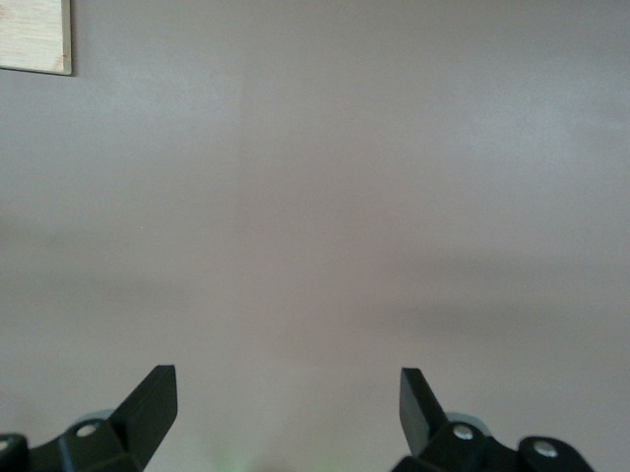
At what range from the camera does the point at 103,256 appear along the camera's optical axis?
0.57 m

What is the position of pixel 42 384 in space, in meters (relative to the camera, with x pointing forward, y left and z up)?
(0.620, 0.452, -0.243)

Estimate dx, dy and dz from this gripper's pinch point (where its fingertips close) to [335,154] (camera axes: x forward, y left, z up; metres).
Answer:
(0.377, -0.036, 0.177)

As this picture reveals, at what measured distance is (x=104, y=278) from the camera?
0.58 m

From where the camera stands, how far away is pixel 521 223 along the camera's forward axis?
1.825 ft

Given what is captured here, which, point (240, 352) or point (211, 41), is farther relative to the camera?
point (240, 352)

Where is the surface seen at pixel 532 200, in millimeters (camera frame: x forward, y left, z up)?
(549, -311, 54)

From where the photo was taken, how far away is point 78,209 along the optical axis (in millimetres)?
561

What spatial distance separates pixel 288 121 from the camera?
532mm

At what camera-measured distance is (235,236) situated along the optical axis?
0.57 meters

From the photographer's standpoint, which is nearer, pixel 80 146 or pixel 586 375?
pixel 80 146

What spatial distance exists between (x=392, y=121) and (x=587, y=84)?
0.884 feet

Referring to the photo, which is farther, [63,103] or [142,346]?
[142,346]

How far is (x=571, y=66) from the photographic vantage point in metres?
0.51

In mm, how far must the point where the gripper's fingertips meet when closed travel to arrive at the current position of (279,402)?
507

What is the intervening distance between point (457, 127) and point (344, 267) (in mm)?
257

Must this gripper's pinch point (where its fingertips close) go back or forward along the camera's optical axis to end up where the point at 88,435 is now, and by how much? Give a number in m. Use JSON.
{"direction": "back", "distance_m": 0.062}

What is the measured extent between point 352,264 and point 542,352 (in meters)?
0.34

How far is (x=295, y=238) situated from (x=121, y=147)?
11.10 inches

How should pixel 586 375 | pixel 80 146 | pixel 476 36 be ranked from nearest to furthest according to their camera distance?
pixel 476 36 → pixel 80 146 → pixel 586 375

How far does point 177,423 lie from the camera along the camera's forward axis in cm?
63.2

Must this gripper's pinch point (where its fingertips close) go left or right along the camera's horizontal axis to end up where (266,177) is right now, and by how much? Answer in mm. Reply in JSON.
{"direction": "left", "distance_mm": 63}

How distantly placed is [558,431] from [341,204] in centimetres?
52.4

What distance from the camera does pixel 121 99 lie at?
52.9cm

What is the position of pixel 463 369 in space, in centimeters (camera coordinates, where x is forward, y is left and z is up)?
(60.5, -23.2, -21.1)

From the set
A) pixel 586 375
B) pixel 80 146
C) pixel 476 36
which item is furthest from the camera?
pixel 586 375

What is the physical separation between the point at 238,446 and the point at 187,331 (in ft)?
0.73
